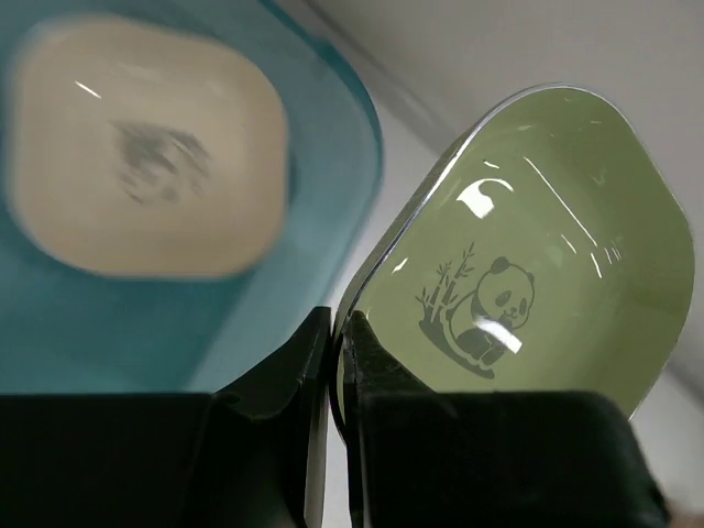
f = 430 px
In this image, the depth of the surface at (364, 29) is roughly 38 centimetres.
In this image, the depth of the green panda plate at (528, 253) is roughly 18 centimetres.
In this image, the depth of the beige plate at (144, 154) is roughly 26 centimetres.
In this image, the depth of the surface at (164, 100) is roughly 26 centimetres.
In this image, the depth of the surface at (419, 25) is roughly 34 centimetres.
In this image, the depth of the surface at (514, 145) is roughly 17 centimetres.
